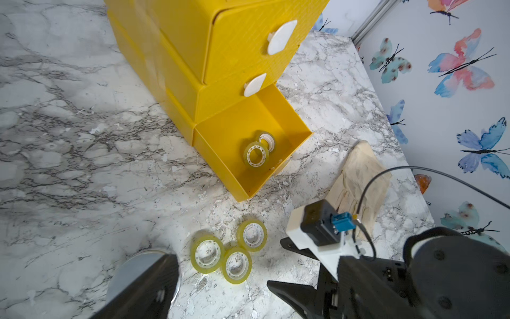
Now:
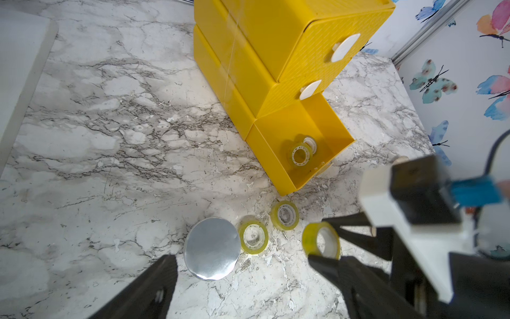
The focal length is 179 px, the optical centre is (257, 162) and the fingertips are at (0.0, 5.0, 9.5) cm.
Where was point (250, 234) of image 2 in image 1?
[205, 250]
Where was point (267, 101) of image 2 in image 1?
[200, 105]
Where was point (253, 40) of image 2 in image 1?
[167, 31]
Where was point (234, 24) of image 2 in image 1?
[144, 12]
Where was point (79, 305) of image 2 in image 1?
out of view
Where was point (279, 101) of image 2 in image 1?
[219, 102]
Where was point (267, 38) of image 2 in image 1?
[179, 29]
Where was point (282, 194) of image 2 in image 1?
[239, 200]
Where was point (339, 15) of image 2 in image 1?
[260, 1]
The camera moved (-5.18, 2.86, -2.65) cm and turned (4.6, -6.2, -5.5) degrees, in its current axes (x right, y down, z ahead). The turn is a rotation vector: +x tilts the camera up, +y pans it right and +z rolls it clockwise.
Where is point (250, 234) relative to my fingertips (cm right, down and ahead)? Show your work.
Same point in image 1: (205, 250)
Lens distortion: small
With the camera's turn undone = (205, 250) rotated by (-4.6, 6.2, 5.5) degrees = (215, 261)
Disparity in x = 215 - 250 = -35 px
Pixels from centre = 215 - 257 = -42 px
Depth = (focal length * move right - pixels from centre * move ahead) / disparity = (179 * (-5.18) - (-42) * (-2.65)) / (-35) = (-927.22 - 111.3) / (-35) = -1038.52 / (-35) = 29.7 cm
Right of the camera ≈ -1.2 cm
Down from the camera ≈ 11.1 cm
From the fingertips = (right, down, depth) - fingertips = (-1.2, 11.1, 29.7) - (0.0, 5.0, 9.5) = (-1.2, 6.1, 20.2) cm
Between the fingers? no
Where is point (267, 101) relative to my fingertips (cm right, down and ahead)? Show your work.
Same point in image 1: (200, 105)
Lens distortion: small
With the camera's turn undone = (200, 105) rotated by (-4.6, 6.2, 5.5) degrees = (226, 118)
Disparity in x = 226 - 267 = -41 px
Pixels from centre = 226 - 257 = -31 px
Depth = (focal length * move right - pixels from centre * move ahead) / disparity = (179 * (-5.18) - (-31) * (-2.65)) / (-41) = (-927.22 - 82.15) / (-41) = -1009.37 / (-41) = 24.6 cm
Right of the camera ≈ 1.3 cm
Down from the camera ≈ -7.9 cm
From the fingertips = (right, down, depth) - fingertips = (1.3, -7.9, 24.6) - (0.0, 5.0, 9.5) = (1.3, -12.9, 15.1) cm
Between the fingers? no
